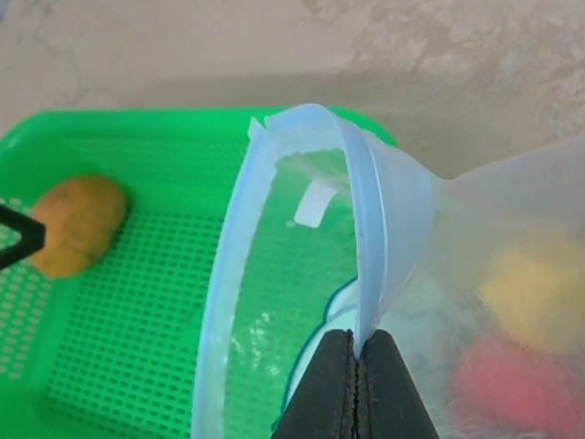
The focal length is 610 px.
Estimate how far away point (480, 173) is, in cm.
38.0
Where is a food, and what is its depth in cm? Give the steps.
Pixel: (82, 214)
Endpoints: (78, 272), (81, 176)
Span in the image = √((81 - 78)² + (272 - 176)²) = 96 px
Actual span ≈ 7.6 cm
Distance = focal length · actual span / span in the image = 610 · 7.6 / 96 = 48.3 cm
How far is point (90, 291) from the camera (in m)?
0.51
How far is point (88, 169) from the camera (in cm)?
50.2
